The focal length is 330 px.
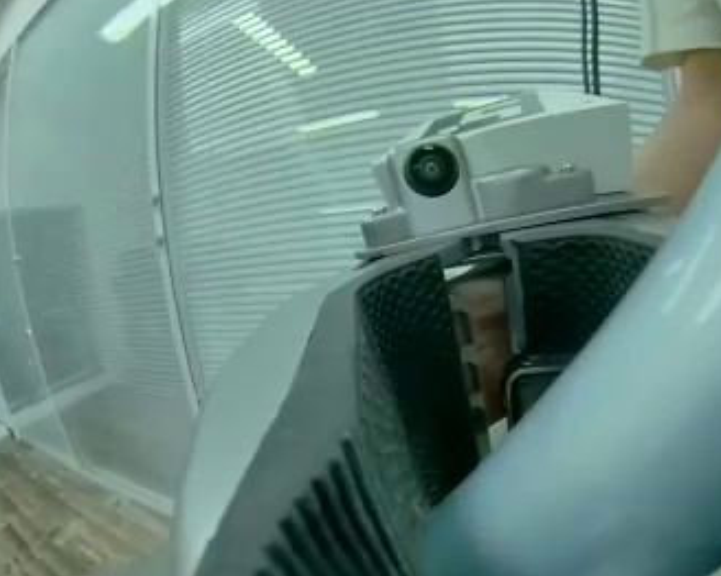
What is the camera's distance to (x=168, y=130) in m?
0.872

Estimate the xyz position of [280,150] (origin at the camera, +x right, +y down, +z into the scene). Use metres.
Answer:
(-0.185, -0.325, 0.770)

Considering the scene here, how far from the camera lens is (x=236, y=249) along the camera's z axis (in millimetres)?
849

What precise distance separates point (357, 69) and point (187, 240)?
61.4 cm

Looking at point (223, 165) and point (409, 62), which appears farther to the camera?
point (223, 165)

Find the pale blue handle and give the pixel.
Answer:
[691,352]

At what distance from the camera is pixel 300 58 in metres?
0.724

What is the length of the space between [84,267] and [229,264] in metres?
0.761

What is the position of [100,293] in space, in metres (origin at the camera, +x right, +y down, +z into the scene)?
(-0.979, -0.021, 1.090)

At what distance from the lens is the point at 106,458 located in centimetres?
133.2

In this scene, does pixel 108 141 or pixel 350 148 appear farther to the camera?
pixel 108 141

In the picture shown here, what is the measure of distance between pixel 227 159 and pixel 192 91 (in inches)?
9.74

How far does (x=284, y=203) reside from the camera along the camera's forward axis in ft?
2.573

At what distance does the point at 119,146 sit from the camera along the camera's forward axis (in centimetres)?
94.6

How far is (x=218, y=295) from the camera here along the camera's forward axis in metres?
0.889

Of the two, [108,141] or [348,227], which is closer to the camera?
[348,227]

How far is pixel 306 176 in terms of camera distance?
758 millimetres

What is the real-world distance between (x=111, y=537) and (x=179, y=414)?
880 millimetres
